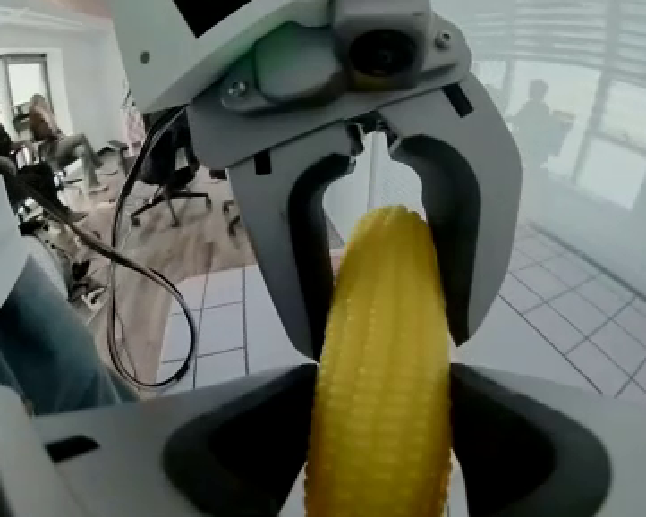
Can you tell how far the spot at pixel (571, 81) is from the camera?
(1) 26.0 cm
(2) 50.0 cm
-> 1
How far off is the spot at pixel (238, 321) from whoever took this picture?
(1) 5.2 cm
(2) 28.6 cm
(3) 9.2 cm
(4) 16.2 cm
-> 2
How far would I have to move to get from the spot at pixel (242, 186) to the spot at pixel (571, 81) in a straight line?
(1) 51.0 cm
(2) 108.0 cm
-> 1
